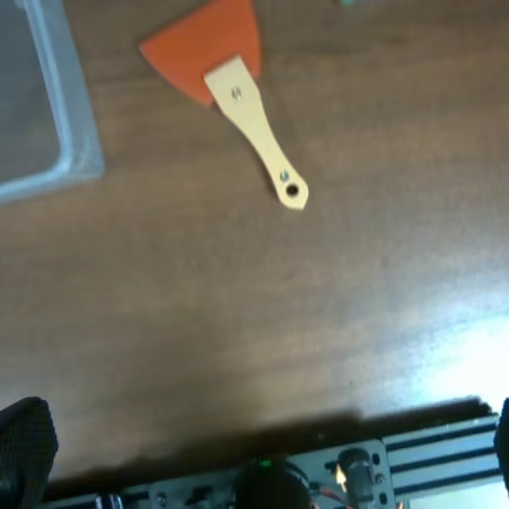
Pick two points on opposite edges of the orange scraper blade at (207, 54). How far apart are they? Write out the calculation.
Real size ≈ 8.5 cm
Edge pixels: (167, 79), (256, 24)
Size in pixels = √((256 − 167)² + (79 − 24)²) = 105 px
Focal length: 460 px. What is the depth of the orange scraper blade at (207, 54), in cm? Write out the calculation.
Distance from the camera = focal length × real size ÷ size in pixels = 460 × 8.5 ÷ 105 = 37.2 cm
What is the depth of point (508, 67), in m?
0.38
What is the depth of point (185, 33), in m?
0.37
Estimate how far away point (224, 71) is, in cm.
36.5
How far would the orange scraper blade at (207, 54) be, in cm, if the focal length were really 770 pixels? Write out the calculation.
Distance from the camera = focal length × real size ÷ size in pixels = 770 × 8.5 ÷ 105 = 62.3 cm
